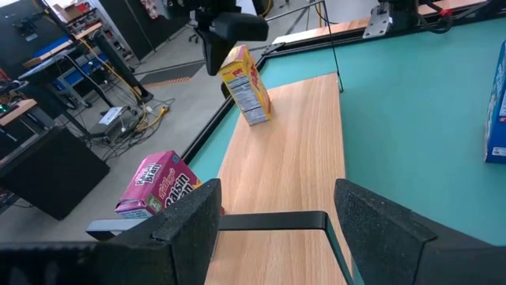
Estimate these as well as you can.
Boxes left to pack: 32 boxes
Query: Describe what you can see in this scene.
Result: A robot gripper holds a small carton above a light wooden board that lies on a teal surface. Another carton sits off to the left and part of a blue one shows at the right edge, with the camera's own dark gripper fingers in the foreground. Behind the table is a cluttered workspace with desks, cables and equipment on a grey floor.
Query: Depth of the yellow box @ (247, 85) from the viewer? Roughly is fine.
Result: Approximately 17 in
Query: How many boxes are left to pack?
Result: 32 boxes
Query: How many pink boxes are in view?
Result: One
Query: how far left or right do the fingers have to go to be in line with the yellow box @ (247, 85)
Roughly is fine.
Result: 1 in to the left
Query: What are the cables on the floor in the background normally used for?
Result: Carrying power or data
